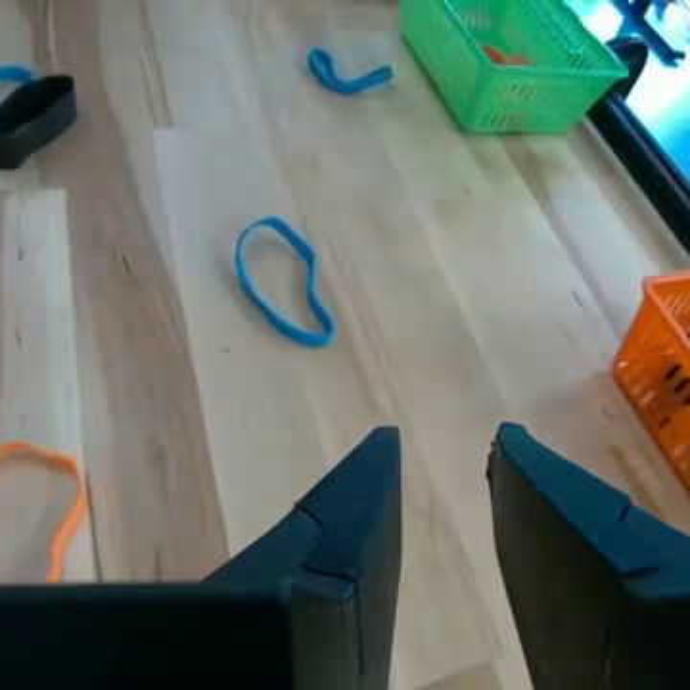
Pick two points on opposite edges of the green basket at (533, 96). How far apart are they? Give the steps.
Actual span ≈ 13.5 cm
Opposite edges: (422, 66), (623, 66)
Span in pixels = 623 - 422 = 201 px
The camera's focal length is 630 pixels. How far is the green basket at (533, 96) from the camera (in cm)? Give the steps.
Distance = focal length * actual span / span in pixels = 630 * 13.5 / 201 = 42.3 cm
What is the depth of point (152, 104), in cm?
34.6
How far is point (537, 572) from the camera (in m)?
0.079
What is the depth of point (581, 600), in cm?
6.7
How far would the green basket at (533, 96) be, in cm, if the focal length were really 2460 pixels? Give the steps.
Distance = focal length * actual span / span in pixels = 2460 * 13.5 / 201 = 165.2 cm
